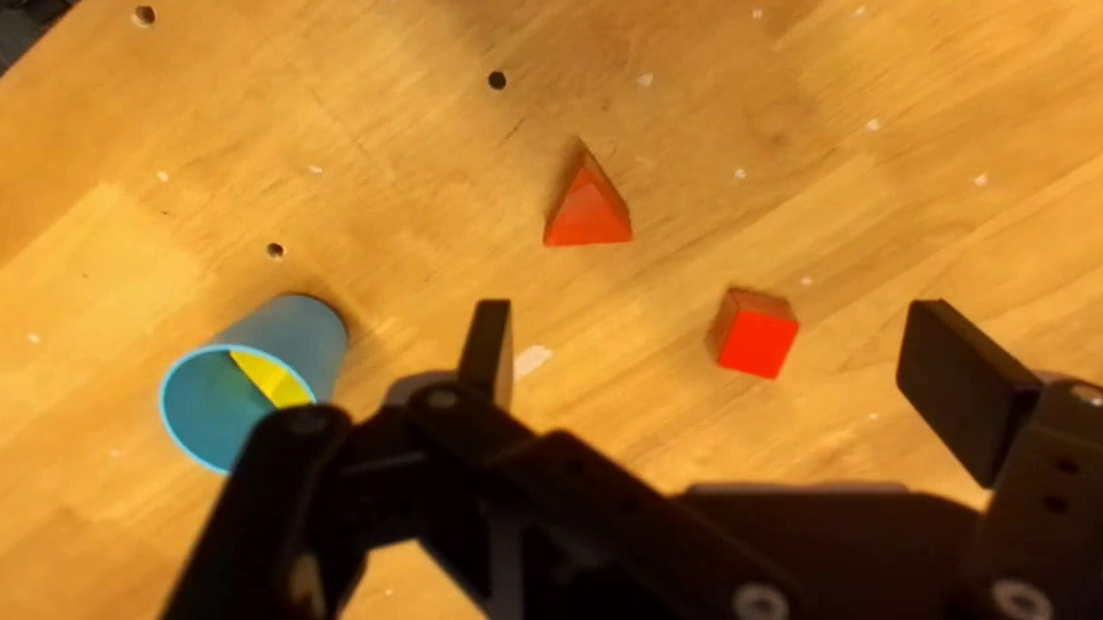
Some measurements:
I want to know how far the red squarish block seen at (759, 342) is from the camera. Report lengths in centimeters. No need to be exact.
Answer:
42 centimeters.
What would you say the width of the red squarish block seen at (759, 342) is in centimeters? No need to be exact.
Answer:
5 centimeters.
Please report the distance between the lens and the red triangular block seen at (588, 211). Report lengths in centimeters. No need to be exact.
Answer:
38 centimeters.
